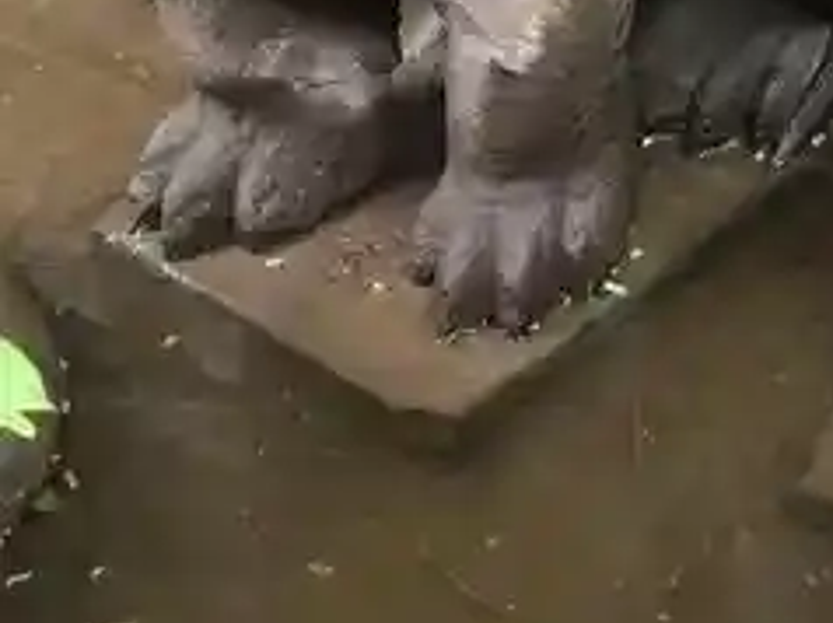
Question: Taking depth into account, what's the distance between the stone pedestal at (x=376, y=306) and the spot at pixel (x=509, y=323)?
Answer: 0.09 m

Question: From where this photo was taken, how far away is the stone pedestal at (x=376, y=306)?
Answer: 2.30 m

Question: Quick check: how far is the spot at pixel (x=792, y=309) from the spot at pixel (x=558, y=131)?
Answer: 0.22 m

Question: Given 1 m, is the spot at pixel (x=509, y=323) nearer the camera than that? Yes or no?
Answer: No

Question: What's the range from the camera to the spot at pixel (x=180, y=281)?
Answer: 2.33 m

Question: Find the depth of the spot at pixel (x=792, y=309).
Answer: 2.36 m

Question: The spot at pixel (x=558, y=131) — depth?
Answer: 2.26 m

